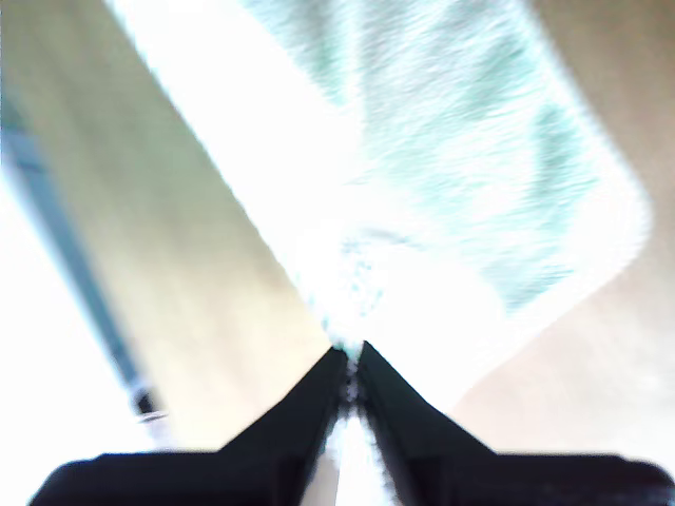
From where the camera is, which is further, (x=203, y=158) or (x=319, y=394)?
(x=203, y=158)

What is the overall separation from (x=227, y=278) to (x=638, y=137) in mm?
250

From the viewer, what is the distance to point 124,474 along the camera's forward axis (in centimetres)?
5.4

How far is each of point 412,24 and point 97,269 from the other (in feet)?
0.754

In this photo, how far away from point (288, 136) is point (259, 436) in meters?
0.213

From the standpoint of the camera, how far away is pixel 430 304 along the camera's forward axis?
281 mm

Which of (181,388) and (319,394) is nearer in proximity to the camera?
(319,394)

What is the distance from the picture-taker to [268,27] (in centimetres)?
26.5

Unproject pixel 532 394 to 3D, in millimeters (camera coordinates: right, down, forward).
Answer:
(112, 83, 288)

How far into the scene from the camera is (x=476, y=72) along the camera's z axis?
0.267 meters

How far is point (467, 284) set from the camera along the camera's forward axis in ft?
0.915

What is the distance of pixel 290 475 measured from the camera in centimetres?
6.3

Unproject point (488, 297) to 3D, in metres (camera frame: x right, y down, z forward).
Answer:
(0.084, 0.025, 0.279)

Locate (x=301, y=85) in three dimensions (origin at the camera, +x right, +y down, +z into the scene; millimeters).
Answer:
(-24, -95, 267)

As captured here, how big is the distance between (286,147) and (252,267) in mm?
72

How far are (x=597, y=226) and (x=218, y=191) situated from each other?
22.0cm

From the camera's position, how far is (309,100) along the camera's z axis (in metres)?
0.268

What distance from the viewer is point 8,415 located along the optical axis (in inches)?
11.64

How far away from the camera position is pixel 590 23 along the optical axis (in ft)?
0.879

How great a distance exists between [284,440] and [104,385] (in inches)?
10.07
